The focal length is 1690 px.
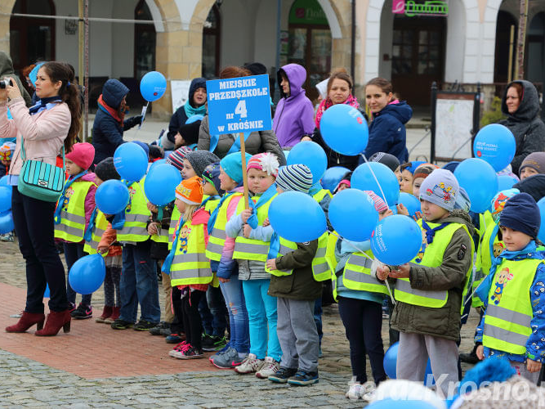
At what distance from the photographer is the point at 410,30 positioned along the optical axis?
63063 millimetres

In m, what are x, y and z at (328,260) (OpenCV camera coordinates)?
(0.37, 0.37, 11.09)

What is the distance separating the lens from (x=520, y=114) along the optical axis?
15.3m

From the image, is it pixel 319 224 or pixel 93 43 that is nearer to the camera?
pixel 319 224

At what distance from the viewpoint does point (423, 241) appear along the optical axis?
9.78 meters

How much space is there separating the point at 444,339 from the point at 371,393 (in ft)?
3.28

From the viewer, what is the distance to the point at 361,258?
10499 mm

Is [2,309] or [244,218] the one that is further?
[2,309]

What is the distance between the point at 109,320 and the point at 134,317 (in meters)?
0.35

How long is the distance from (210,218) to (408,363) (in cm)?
278

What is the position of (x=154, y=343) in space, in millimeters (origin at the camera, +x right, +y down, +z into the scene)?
(-936, 1094, 13309)

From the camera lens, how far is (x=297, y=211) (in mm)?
9932

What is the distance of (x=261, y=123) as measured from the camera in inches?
473

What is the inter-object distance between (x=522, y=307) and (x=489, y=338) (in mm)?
322

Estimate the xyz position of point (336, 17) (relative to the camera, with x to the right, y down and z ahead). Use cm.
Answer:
(187, -547, 4934)

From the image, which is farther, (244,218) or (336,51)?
(336,51)

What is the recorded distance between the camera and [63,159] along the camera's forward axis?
1321 cm

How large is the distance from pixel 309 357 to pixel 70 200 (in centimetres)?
433

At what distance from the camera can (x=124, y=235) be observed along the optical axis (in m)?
13.9

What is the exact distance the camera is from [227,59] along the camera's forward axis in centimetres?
5717

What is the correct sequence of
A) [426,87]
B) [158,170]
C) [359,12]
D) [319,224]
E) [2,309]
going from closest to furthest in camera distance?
1. [319,224]
2. [158,170]
3. [2,309]
4. [359,12]
5. [426,87]

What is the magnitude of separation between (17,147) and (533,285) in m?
5.56

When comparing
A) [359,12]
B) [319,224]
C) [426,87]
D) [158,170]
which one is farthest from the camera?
[426,87]
